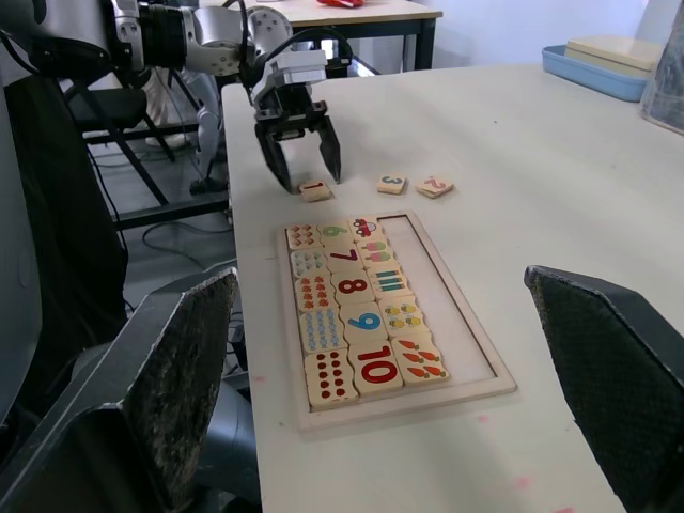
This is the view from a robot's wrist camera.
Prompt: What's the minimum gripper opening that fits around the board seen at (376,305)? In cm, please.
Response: 12.9 cm.

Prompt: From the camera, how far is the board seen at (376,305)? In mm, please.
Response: 292 mm.

